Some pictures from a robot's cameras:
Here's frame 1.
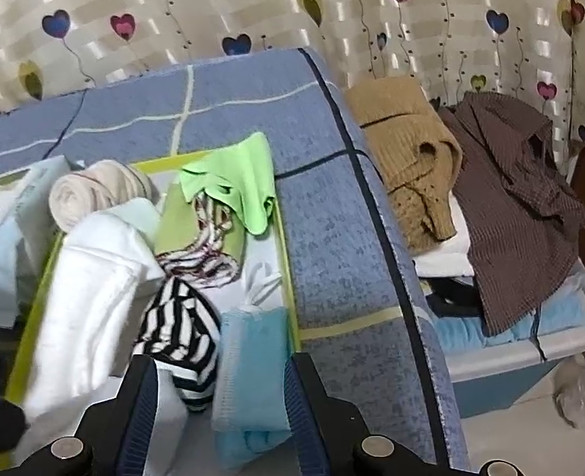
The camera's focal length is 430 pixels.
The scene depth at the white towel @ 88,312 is 198mm.
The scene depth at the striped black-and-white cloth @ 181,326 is 214mm.
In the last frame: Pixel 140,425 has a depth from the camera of 89mm.
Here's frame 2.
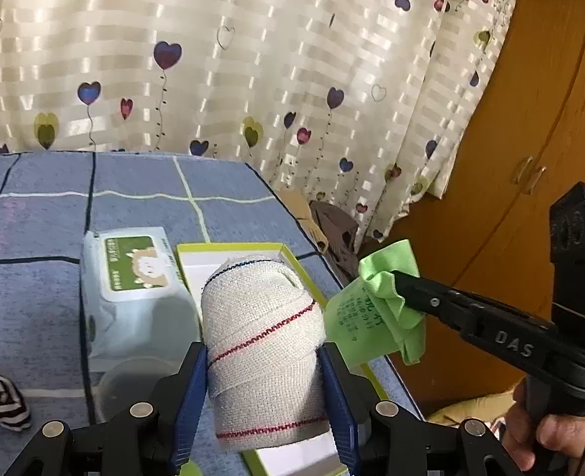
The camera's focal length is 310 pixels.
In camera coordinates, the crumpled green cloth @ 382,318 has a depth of 198mm.
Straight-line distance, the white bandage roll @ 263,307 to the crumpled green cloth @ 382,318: 120mm.
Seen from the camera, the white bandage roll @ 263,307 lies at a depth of 106mm.
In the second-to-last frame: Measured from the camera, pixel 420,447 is 176mm away.
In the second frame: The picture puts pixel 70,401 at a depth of 172mm.
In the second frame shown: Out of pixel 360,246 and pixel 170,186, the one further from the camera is pixel 360,246.
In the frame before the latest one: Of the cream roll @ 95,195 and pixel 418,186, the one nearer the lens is the cream roll @ 95,195.
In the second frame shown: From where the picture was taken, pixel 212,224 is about 446mm away.
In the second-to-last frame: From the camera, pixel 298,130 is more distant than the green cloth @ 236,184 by 113mm.
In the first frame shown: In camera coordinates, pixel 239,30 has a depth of 618mm.
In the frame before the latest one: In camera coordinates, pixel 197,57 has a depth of 671mm.
